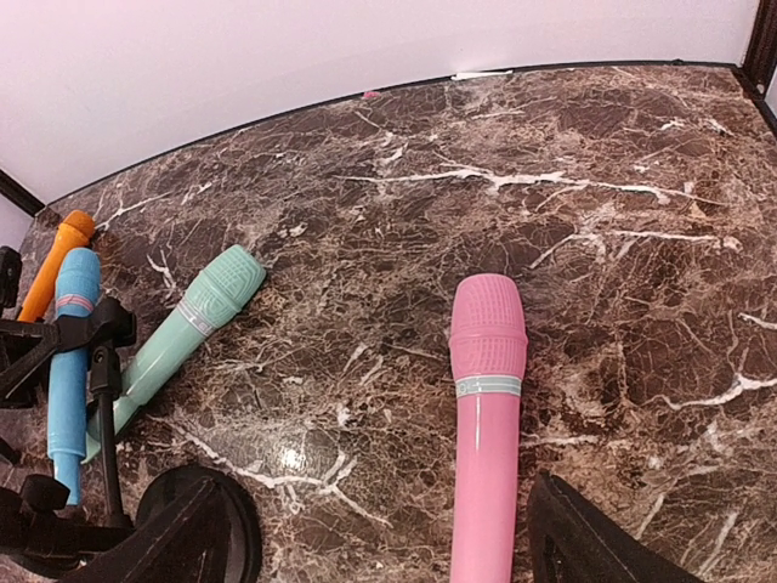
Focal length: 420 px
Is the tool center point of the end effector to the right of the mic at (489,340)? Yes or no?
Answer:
No
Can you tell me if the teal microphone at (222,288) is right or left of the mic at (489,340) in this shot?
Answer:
left
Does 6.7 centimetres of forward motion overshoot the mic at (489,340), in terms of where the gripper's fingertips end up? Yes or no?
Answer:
No
